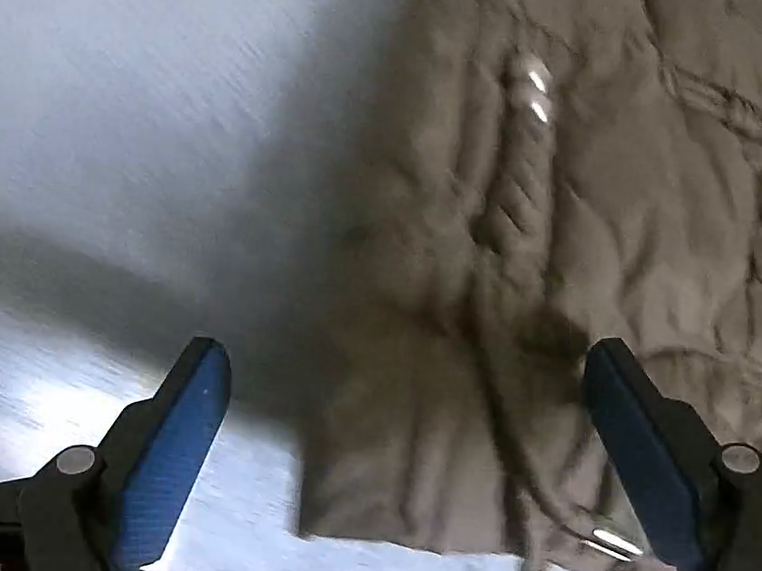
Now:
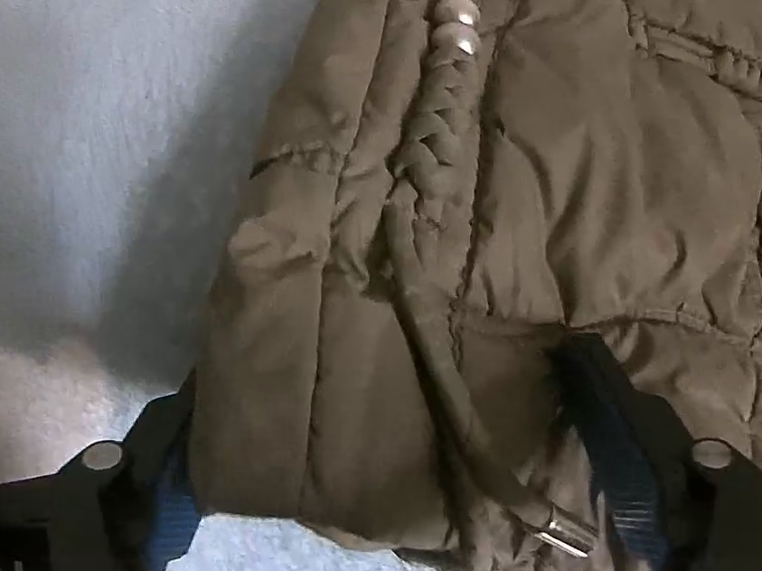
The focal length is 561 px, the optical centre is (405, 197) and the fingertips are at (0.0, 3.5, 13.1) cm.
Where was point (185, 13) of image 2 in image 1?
[238, 25]
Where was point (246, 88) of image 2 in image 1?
[319, 122]
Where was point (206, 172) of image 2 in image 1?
[285, 210]
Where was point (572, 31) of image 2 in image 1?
[619, 85]
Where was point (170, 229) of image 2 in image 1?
[250, 264]
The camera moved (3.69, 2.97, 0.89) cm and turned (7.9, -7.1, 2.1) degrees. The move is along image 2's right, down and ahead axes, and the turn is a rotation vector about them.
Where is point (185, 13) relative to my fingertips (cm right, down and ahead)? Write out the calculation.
In image 1: (238, 25)
Lens distortion: too large to triangulate
Depth ≈ 16.8 cm
Right of the camera ≈ -7.3 cm
Down from the camera ≈ -6.1 cm
From the fingertips = (right, down, depth) - fingertips = (-7.3, -6.1, 16.8) - (0.0, 3.5, 13.1) = (-7.3, -9.6, 3.7) cm
Would closing now pinch that exact spot? no
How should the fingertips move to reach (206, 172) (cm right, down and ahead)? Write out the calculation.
In image 1: (285, 210)
Lens distortion: small
Corrected for the turn = (285, 210) rotated by (-7.9, 7.1, -2.1) degrees = (357, 290)
Parallax in x = 357 - 206 = 151 px
Pixels from centre = 357 - 405 = -48 px
Depth = (focal length × move right - pixels from centre × move ahead) / parallax = (561 × 3.69 - (-48) × 0.89) / 151 = (2070.09 - (-42.72)) / 151 = 2112.81 / 151 = 14.0 cm
Right of the camera ≈ -5.2 cm
Down from the camera ≈ -0.7 cm
From the fingertips = (right, down, depth) - fingertips = (-5.2, -0.7, 14.0) - (0.0, 3.5, 13.1) = (-5.2, -4.2, 0.9) cm
Would closing now pinch that exact spot? no
